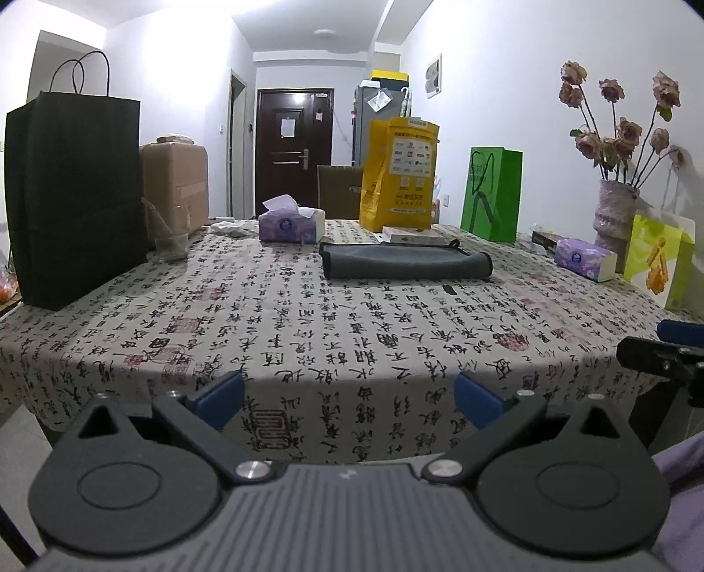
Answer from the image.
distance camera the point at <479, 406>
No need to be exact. 11 centimetres.
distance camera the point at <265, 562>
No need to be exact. 4 centimetres.
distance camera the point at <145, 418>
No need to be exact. 8 centimetres.
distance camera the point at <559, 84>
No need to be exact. 90 centimetres.
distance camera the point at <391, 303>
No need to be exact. 43 centimetres.
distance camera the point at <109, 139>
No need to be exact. 40 centimetres.
